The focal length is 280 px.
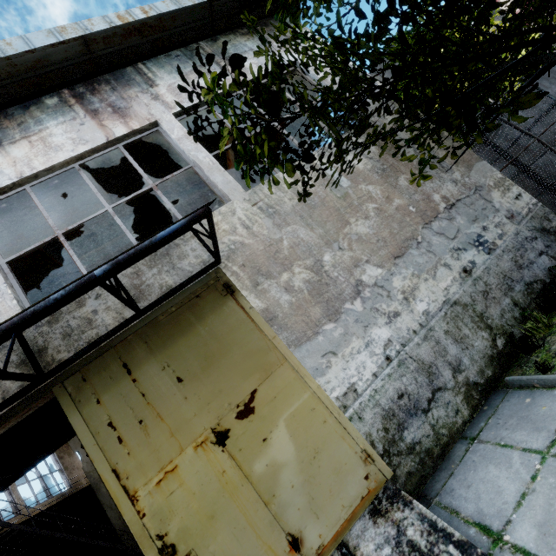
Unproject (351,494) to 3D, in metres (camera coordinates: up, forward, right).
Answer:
(-2.85, 3.66, 0.97)

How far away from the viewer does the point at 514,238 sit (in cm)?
566

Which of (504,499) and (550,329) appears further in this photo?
(550,329)

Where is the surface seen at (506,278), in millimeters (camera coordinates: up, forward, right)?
(-8, 5262, 4316)

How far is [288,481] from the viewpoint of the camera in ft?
12.0

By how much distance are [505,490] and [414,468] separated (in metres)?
1.15

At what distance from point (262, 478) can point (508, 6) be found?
8.21 m

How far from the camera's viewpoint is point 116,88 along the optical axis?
6.23 m

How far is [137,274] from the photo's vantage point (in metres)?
4.58

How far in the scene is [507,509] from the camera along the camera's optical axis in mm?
2734

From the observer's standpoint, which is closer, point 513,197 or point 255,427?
point 255,427

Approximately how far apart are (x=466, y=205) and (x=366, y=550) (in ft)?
20.2

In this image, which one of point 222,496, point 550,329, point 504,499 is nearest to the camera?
point 504,499

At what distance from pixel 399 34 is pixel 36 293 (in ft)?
41.3

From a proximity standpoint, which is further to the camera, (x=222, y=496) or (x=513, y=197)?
(x=513, y=197)

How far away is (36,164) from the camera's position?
17.1ft

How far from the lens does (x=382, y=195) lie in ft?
18.9

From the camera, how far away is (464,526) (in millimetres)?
2926

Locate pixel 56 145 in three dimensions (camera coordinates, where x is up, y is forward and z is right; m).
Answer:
(2.60, 5.45, -4.33)

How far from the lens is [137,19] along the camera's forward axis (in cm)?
610

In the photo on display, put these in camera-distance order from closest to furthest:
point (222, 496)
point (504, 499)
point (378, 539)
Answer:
1. point (504, 499)
2. point (378, 539)
3. point (222, 496)

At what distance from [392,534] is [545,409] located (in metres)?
2.36

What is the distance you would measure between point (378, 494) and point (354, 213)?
454cm
